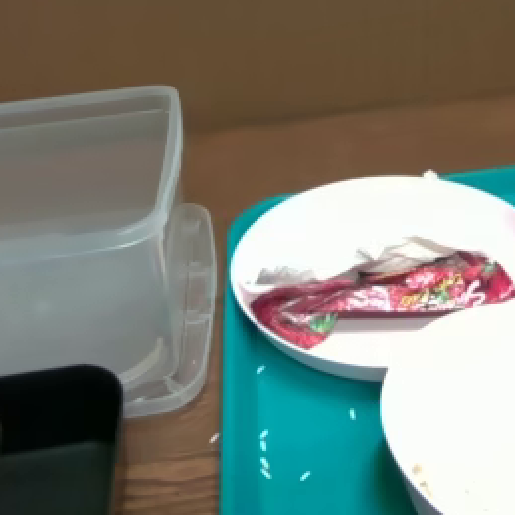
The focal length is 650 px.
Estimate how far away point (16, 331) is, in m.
0.29
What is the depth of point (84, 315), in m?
0.29
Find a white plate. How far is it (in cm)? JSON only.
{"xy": [356, 213], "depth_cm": 44.3}
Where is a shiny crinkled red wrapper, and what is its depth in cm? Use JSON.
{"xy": [462, 281], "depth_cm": 34.8}
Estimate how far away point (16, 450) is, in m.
0.30
